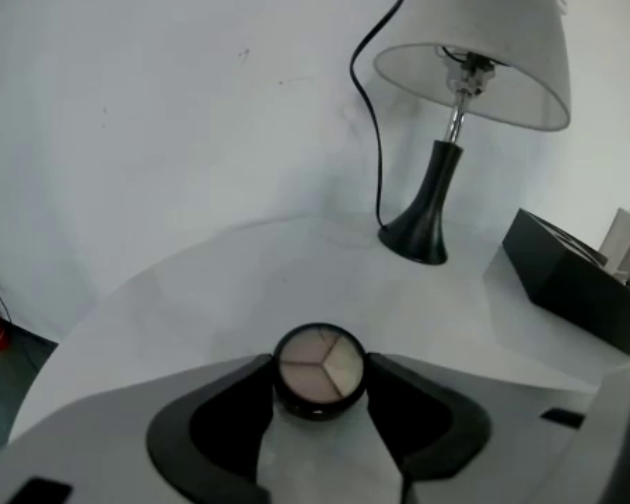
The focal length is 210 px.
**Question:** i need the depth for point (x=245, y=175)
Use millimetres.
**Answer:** 310 mm.

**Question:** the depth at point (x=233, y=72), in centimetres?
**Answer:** 23.1 cm.

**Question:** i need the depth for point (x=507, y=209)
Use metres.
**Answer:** 0.384 m.

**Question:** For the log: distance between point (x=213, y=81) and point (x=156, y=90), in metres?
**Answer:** 0.092 m.

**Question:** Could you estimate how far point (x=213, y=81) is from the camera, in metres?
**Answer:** 0.233 m.

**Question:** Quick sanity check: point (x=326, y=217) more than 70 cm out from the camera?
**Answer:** No.

